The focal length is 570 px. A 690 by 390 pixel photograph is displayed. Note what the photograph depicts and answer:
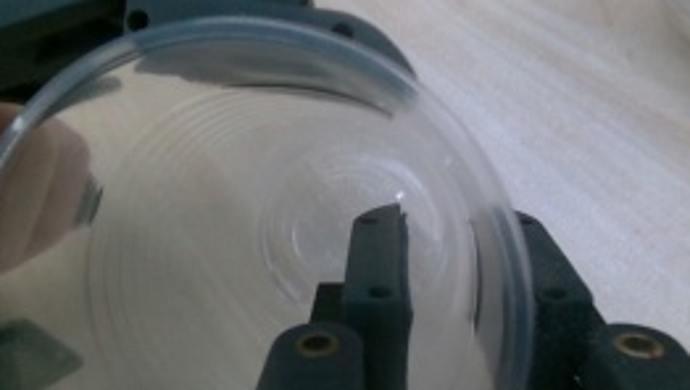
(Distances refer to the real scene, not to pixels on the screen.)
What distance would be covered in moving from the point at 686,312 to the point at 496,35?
0.108m

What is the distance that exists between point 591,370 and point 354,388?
31 millimetres

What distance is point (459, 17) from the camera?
20.4cm

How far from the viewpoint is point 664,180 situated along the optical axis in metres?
0.158

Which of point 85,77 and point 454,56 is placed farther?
point 454,56

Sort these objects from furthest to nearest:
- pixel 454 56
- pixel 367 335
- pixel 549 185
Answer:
pixel 454 56
pixel 549 185
pixel 367 335

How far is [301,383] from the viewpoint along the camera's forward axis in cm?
6.0

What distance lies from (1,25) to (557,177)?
143 millimetres

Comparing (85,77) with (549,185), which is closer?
(85,77)

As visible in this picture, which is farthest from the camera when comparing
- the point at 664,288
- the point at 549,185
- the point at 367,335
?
the point at 549,185

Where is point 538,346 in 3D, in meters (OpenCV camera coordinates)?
(0.026, 0.020, 0.074)

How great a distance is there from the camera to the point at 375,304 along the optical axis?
72 mm

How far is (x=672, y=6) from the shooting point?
169 mm

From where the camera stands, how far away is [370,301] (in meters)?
0.072

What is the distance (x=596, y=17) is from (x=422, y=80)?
0.061 m

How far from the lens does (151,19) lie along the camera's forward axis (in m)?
0.079

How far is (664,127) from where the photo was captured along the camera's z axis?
16.3cm

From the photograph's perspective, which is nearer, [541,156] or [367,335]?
[367,335]

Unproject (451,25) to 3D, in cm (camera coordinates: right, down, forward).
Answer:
(3.8, -6.1, 20.4)

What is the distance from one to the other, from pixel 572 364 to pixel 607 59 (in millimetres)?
134

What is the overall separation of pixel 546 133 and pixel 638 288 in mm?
55

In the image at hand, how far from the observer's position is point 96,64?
0.082 m

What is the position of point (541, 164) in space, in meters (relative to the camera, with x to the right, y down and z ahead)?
(0.061, -0.009, 0.173)
